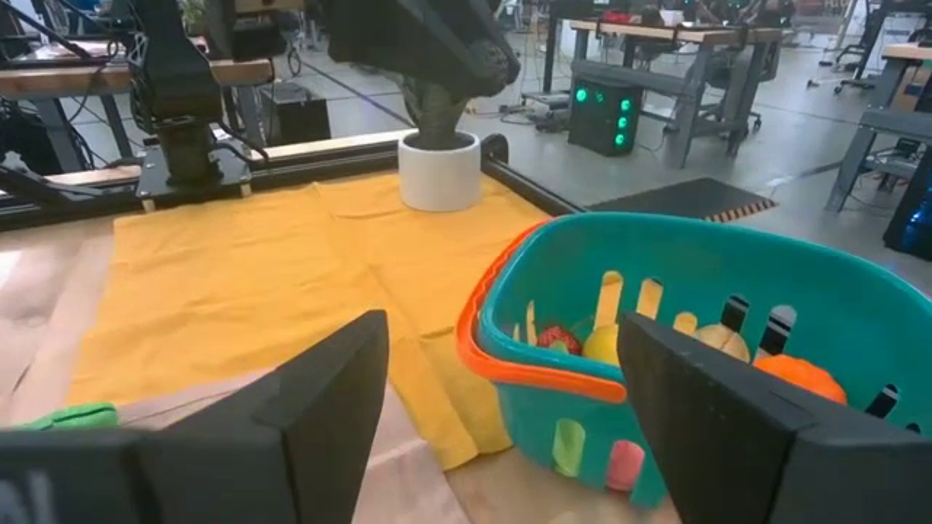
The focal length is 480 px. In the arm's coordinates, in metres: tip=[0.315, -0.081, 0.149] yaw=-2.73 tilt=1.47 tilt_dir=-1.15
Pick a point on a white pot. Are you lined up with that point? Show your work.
White pot: pixel (439, 173)
Spot straight below the gripper: below the picture
Offset right in the picture ≈ -0.041 m
Offset up in the picture ≈ 0.430 m
Picture right, in the arm's axes = (cos(yaw), sin(yaw)) = (cos(-2.73), sin(-2.73)) = (-0.916, -0.400)
Picture up, in the arm's axes = (-sin(yaw), cos(yaw)) = (0.400, -0.916)
Move = offset right · picture right + offset up · picture up = -0.041 · (-0.916, -0.400) + 0.430 · (0.400, -0.916) = (0.210, -0.377) m
New position = tip + move = (0.315, -0.081) + (0.210, -0.377) = (0.525, -0.458) m
Distance to move = √(0.210² + (-0.377)²) = 0.432 m
Lined up (within 0.02 m)? 0.432 ≥ 0.02, so no
